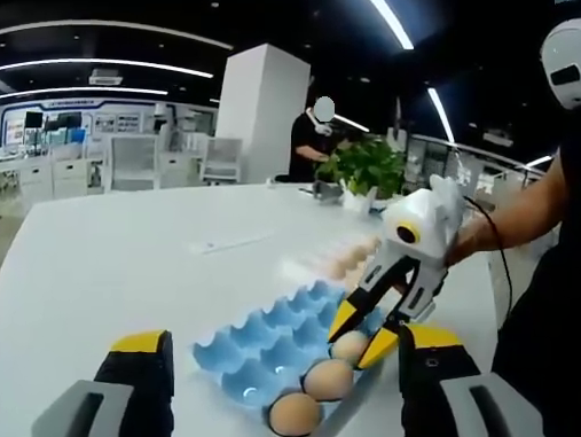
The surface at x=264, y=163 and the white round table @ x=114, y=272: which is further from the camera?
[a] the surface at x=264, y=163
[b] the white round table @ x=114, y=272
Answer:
a
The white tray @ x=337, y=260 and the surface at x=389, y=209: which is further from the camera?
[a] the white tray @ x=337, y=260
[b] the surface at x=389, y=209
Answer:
a
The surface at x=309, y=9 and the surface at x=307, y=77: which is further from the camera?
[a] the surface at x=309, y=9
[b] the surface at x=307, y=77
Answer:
b
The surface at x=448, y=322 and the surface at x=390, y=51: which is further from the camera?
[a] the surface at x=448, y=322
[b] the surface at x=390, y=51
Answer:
b
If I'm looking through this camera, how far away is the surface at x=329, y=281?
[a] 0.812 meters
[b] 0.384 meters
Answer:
b
